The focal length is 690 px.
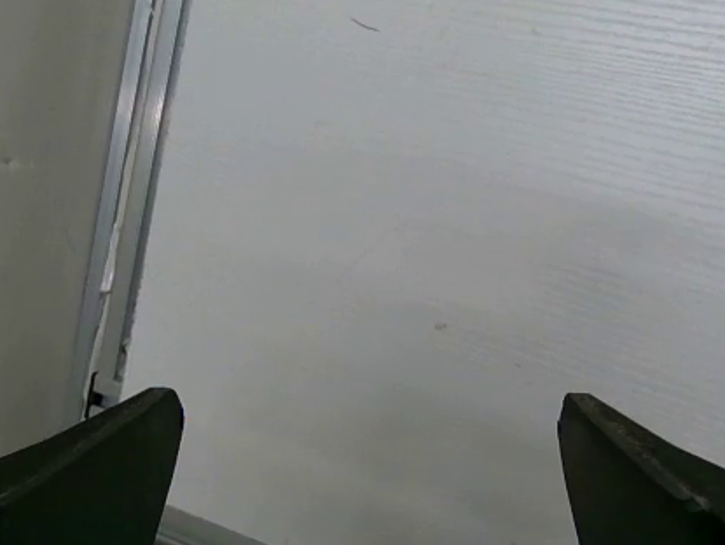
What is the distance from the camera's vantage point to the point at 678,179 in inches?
10.76

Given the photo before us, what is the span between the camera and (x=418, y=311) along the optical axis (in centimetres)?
30.9

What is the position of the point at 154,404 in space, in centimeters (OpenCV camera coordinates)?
(-4.1, 2.6, 13.6)

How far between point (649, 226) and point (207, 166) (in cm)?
20.5

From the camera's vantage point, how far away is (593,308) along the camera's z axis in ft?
0.936

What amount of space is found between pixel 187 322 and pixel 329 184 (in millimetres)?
101

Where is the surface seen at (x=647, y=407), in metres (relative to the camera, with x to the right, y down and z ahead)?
(0.120, 0.057, 0.279)

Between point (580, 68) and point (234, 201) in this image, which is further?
point (234, 201)

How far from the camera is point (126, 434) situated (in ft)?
0.396

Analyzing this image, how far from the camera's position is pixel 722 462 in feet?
0.888

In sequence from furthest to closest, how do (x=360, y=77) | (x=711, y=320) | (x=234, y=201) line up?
(x=234, y=201) → (x=360, y=77) → (x=711, y=320)

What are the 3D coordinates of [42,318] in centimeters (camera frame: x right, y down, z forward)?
(-18.0, 2.7, 39.2)

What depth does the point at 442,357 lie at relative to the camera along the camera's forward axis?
1.006 feet

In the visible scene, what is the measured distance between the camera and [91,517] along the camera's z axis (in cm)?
10.6

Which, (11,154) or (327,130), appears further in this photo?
(11,154)

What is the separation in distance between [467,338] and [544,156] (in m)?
0.084

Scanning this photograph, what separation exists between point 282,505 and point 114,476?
23.5 centimetres

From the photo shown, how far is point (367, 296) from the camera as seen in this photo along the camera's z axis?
31.7 cm

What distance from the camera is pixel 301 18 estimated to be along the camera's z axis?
12.73 inches

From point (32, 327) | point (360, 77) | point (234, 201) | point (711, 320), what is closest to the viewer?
point (711, 320)

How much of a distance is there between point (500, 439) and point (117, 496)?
214 millimetres

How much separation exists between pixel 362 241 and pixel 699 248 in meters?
0.143

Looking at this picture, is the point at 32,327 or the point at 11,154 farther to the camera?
the point at 32,327
